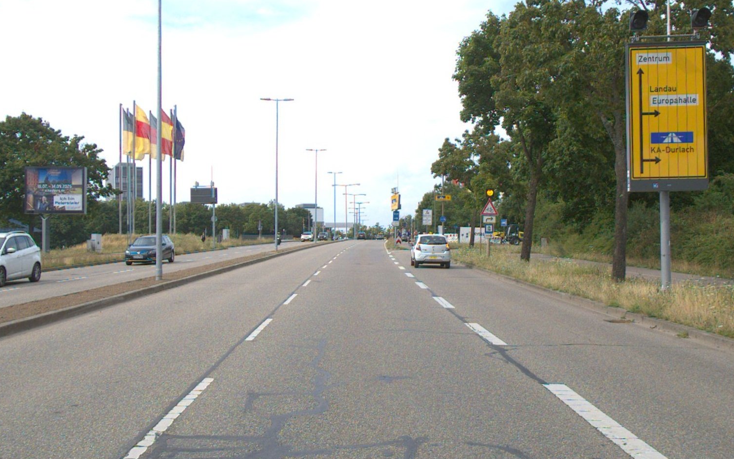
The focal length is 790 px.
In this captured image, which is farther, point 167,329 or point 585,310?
point 585,310

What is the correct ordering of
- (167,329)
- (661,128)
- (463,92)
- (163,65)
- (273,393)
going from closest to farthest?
(273,393) < (167,329) < (661,128) < (163,65) < (463,92)

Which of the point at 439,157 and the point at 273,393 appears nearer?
the point at 273,393

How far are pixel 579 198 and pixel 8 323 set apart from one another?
42.5 metres

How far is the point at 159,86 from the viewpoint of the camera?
77.1ft

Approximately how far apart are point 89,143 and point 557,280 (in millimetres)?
64395

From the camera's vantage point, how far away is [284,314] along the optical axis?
15191 millimetres

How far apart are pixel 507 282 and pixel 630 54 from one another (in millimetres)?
10532

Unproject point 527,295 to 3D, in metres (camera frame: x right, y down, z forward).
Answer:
(4.25, 1.66, 20.90)

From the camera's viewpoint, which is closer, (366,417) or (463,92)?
(366,417)

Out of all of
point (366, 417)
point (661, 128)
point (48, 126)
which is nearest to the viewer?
point (366, 417)

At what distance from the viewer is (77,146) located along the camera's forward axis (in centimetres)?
7653

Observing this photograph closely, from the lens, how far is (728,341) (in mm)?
11550

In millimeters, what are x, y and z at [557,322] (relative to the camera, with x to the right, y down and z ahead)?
(3526, 1635, 14646)

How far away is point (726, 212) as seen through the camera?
31.7 meters

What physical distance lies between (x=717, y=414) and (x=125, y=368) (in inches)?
246

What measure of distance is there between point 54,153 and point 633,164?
63993 millimetres

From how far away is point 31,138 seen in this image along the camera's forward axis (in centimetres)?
7286

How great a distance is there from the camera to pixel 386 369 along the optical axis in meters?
9.25

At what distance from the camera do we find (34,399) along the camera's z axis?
7390 mm

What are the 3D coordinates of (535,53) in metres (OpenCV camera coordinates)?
(4.24, -4.23, 19.93)

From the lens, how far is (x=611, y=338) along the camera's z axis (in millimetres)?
12414

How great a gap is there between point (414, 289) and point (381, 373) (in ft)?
43.5
